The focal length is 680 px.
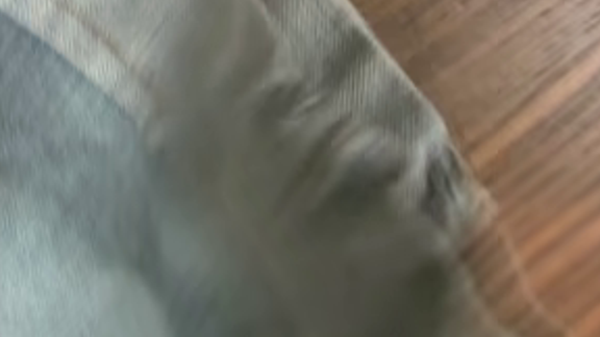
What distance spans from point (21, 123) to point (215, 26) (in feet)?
0.132

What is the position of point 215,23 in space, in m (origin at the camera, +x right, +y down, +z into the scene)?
(-0.016, -0.027, 0.122)

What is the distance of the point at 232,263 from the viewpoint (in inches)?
5.45

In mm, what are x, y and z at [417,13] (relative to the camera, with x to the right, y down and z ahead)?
(22, -30, 130)

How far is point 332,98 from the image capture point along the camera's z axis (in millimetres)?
131

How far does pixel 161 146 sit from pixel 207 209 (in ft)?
0.052

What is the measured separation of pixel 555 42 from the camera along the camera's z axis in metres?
0.138

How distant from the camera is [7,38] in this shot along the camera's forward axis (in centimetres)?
11.4

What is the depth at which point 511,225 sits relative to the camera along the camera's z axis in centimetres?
15.1

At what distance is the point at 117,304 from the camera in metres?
0.139

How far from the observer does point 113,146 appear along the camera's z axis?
0.126 meters

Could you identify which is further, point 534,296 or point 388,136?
point 534,296

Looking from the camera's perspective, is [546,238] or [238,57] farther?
[546,238]

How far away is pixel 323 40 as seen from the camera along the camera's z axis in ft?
0.416

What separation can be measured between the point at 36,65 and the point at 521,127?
0.097 m

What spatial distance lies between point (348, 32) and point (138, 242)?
0.059 metres

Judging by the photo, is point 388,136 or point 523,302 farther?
point 523,302

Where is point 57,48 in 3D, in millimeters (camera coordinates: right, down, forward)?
(-44, -22, 117)

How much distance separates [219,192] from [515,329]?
76 millimetres

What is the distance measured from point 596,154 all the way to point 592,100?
0.040ft

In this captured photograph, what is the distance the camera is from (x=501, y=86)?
13.9cm
